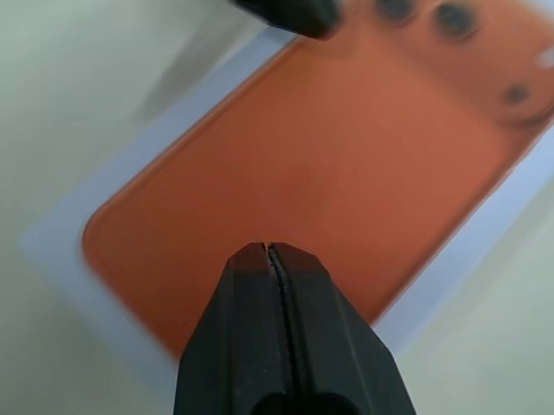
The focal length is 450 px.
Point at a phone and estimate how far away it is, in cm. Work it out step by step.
Pixel: (427, 32)
Edges: (262, 69), (428, 260)
Apparent size = sqrt((428 - 262)^2 + (260 - 69)^2) = 253 px
Physical size: about 7.2 cm
Depth = focal length * physical size / apparent size = 450 * 7.2 / 253 = 12.8 cm
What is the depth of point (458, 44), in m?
0.134
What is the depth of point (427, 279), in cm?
11.2
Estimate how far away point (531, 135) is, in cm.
12.4
